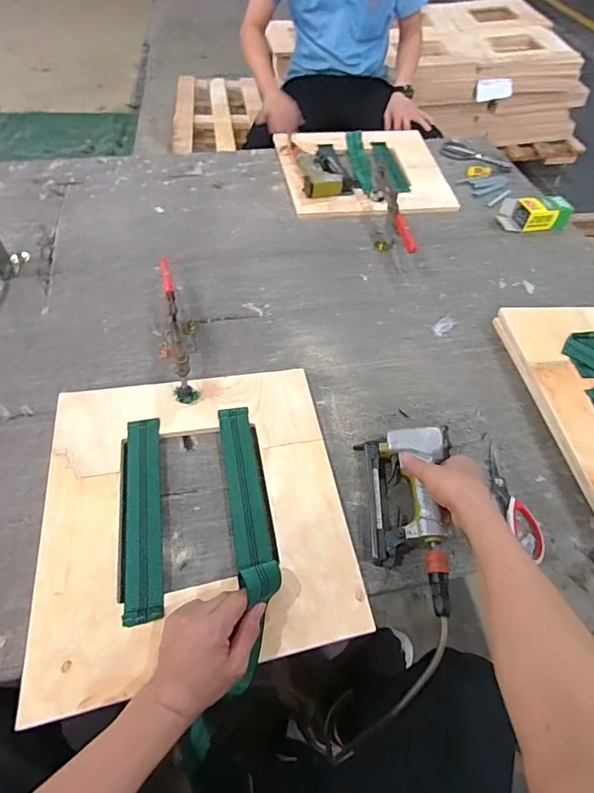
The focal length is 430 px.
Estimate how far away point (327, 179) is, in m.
1.122
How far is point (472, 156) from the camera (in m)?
1.256
